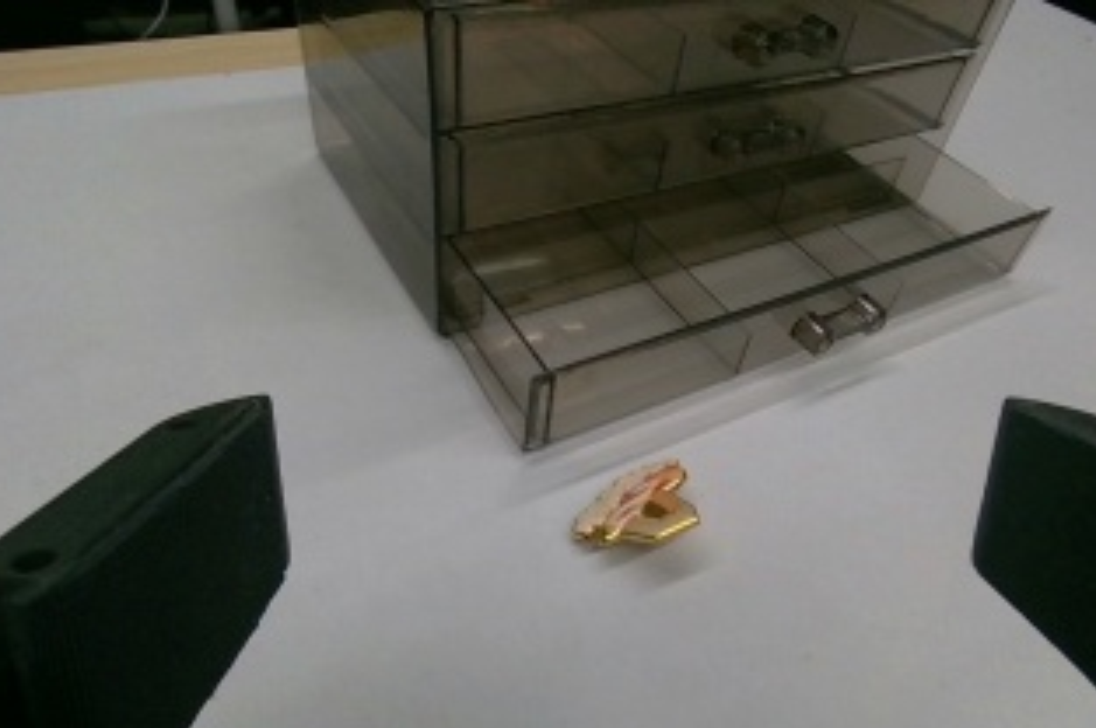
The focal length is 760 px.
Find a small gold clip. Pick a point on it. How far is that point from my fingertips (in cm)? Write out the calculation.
Where the fingertips would meet: pixel (649, 433), depth: about 11.2 cm
Small gold clip: pixel (639, 509), depth: about 20.3 cm
Forward = object depth - fingertip depth = 20.3 - 11.2 = 9.1 cm
Right of the fingertips: about 0.5 cm
Down from the fingertips: about 2.2 cm
Distance = sqrt(forward^2 + right^2 + down^2) = sqrt(9.1^2 + 0.5^2 + 2.2^2) = 9.4 cm
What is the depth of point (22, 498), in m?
0.195
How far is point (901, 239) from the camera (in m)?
0.323
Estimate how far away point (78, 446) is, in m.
0.208
